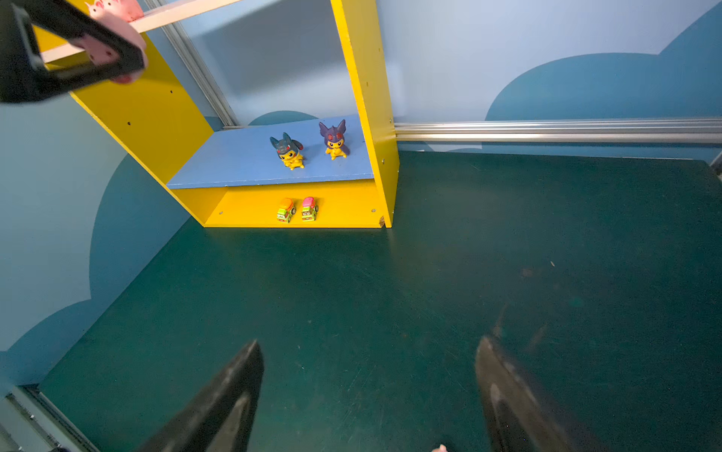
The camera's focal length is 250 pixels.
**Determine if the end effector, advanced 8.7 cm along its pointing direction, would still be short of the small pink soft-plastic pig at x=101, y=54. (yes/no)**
Yes.

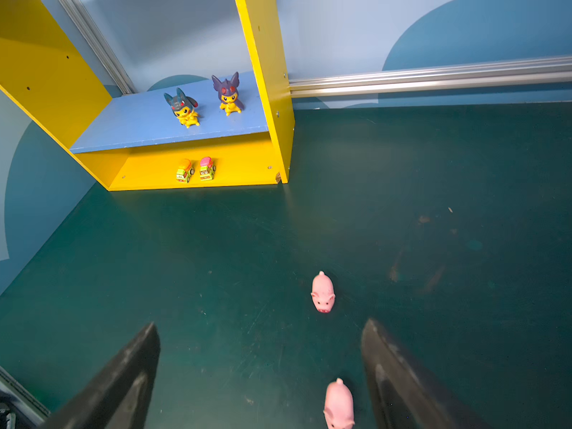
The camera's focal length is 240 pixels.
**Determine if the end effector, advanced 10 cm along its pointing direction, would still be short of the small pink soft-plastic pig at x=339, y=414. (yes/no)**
No.

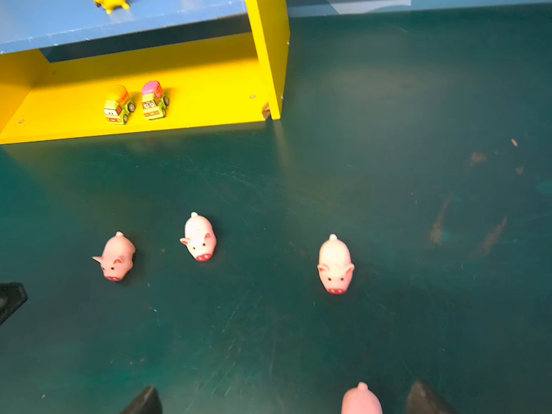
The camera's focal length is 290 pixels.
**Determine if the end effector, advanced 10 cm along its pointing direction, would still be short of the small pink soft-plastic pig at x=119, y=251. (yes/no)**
Yes.

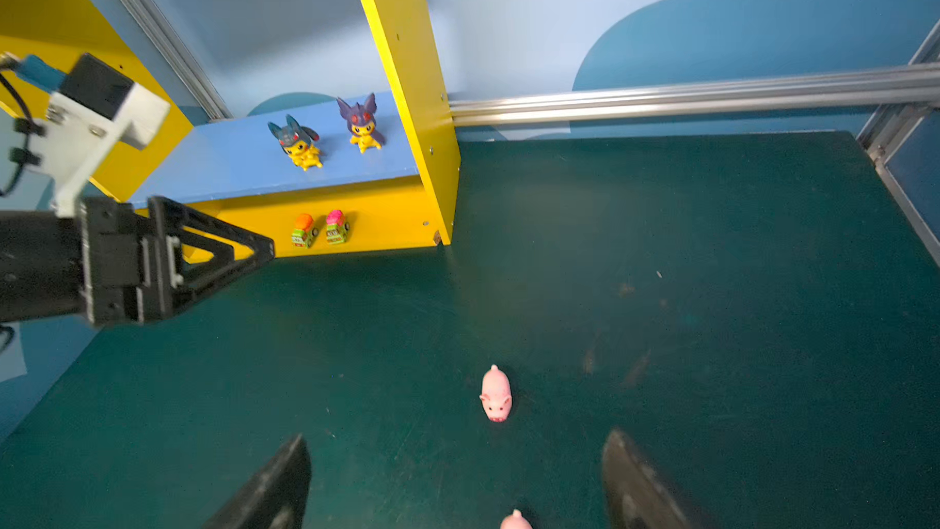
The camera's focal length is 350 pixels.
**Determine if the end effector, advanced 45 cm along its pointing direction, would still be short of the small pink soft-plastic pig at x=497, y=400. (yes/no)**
No.

